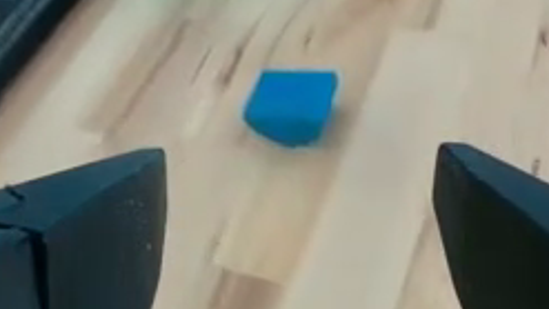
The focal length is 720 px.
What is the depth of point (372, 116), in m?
0.338
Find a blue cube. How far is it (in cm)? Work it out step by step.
Position in the image: (290, 105)
Edge pixels: (243, 108), (334, 108)
Apparent span = 334 - 243 = 91 px
True span ≈ 4.2 cm
Depth = focal length × true span / apparent span = 720 × 4.2 / 91 = 33.2 cm
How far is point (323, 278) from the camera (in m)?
0.285
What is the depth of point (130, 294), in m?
0.086
